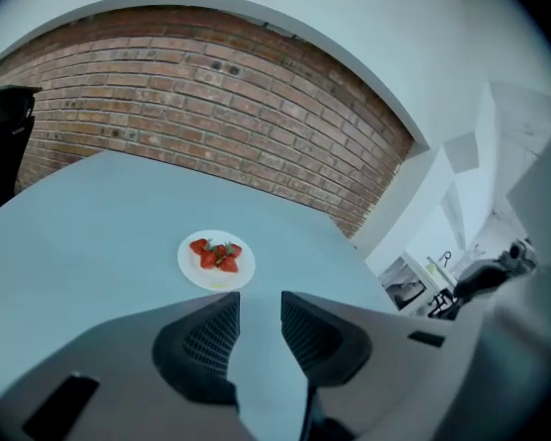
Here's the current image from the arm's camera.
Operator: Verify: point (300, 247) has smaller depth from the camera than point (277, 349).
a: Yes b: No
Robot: b
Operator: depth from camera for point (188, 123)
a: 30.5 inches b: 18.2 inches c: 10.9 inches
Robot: b
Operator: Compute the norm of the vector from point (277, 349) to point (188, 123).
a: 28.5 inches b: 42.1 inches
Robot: a
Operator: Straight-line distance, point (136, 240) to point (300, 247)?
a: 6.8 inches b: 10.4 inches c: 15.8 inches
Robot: c
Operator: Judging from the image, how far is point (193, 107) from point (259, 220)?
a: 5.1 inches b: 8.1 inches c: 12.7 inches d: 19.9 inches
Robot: d
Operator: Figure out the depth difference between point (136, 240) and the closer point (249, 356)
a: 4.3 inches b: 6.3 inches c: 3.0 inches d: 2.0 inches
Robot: d
